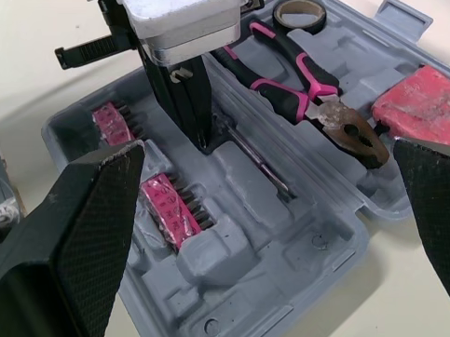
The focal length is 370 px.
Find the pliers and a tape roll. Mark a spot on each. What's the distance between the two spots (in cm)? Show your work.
Pliers: at (340, 123), depth ≈ 23.1 cm
Tape roll: at (288, 13), depth ≈ 31.0 cm
Offset across the image ≈ 9.7 cm
Depth offset = 31.0 - 23.1 = 7.9 cm
Total distance = √(offset across the image² + depth offset²) = √(9.7² + 7.9²) = 12.5 cm
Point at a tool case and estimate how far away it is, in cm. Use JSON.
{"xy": [240, 281], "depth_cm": 19.0}
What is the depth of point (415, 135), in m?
0.212
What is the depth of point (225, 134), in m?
0.242
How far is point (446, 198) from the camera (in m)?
0.077
